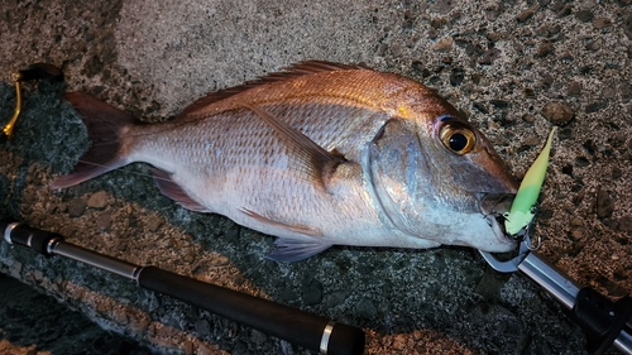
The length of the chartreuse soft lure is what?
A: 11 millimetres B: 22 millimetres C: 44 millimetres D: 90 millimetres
D
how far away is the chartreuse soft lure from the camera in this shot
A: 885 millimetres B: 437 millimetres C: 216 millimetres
B
